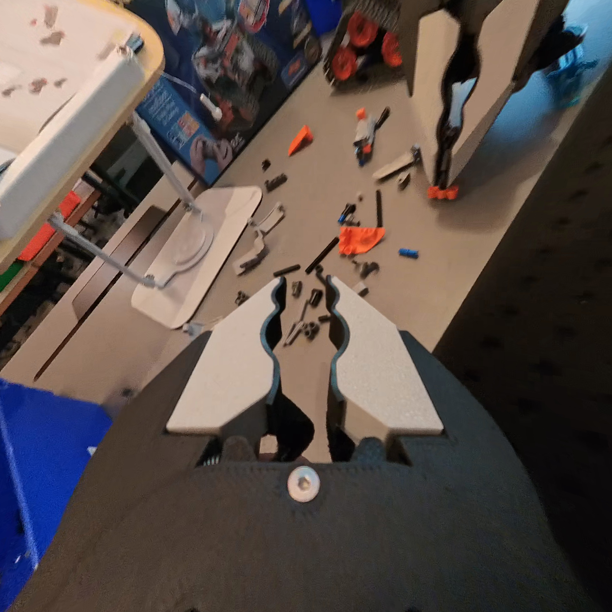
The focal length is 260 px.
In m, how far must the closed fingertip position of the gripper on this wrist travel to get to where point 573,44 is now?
0.23

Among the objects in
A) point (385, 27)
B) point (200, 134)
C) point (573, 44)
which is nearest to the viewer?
point (573, 44)

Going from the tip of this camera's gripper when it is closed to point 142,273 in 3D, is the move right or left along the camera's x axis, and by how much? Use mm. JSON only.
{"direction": "left", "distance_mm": 271}

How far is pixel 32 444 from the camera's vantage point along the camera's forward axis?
18.5cm

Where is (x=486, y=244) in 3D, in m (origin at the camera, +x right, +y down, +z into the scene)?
(0.131, -0.045, 0.186)

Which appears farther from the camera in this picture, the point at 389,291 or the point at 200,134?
the point at 200,134

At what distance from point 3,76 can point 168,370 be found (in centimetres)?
32.4

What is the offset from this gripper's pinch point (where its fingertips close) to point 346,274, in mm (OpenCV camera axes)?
(37, -13, 81)

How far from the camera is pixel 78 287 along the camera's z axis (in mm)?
531

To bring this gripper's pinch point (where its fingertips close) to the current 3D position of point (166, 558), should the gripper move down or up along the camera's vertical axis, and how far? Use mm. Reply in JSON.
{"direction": "down", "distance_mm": 55}

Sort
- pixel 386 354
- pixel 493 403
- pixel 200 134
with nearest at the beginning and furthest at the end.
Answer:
pixel 386 354 → pixel 493 403 → pixel 200 134

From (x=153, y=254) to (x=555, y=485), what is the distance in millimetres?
516

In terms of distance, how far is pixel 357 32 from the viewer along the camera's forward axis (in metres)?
0.32

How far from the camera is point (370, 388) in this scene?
0.07 m

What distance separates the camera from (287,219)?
30.8cm

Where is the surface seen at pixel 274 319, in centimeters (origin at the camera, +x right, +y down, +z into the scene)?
(-1.3, 0.5, 10.2)

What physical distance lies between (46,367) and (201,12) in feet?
1.94

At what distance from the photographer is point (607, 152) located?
156 millimetres

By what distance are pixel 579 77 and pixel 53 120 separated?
41.3 cm

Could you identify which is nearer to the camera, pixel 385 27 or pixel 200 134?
pixel 385 27

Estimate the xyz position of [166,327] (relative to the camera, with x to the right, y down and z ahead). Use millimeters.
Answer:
(-177, 27, 326)

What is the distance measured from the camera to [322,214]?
28.2 cm

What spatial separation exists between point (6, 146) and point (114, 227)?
3497 mm

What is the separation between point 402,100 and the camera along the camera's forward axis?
30.2cm

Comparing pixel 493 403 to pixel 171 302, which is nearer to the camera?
pixel 493 403

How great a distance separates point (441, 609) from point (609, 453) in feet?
0.42

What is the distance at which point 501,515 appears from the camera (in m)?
0.05
